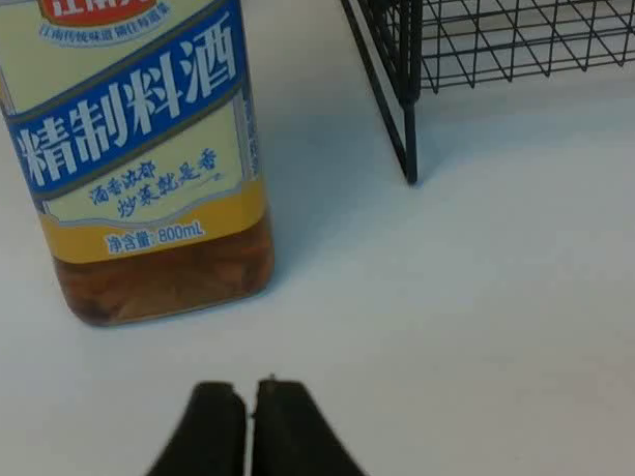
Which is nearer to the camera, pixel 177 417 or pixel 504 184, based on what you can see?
pixel 177 417

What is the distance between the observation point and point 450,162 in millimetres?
381

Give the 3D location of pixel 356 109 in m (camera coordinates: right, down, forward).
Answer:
(0.017, -0.056, 0.409)

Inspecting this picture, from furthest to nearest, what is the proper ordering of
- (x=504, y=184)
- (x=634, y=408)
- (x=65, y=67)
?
1. (x=504, y=184)
2. (x=634, y=408)
3. (x=65, y=67)

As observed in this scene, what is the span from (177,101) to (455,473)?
13.5 centimetres

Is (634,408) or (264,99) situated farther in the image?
(264,99)

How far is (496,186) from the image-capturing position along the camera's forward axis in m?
0.369

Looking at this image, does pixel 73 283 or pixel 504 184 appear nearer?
pixel 73 283

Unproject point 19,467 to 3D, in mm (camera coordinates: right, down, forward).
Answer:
(-92, 71, 283)

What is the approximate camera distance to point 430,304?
0.327 meters

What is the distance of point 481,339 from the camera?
31.5cm

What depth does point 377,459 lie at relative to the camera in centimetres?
28.2

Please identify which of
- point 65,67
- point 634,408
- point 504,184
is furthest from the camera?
point 504,184

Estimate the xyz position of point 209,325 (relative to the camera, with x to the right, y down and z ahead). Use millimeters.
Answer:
(-37, 30, 323)

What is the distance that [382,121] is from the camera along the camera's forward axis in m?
0.402

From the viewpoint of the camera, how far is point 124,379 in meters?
0.307

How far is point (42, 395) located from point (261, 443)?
222mm

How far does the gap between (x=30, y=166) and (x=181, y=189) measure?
46mm

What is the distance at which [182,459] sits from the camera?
0.303 feet

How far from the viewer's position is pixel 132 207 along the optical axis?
0.286 m

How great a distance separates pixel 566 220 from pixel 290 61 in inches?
6.04

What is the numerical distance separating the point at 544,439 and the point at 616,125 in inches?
6.31

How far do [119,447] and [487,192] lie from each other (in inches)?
6.71
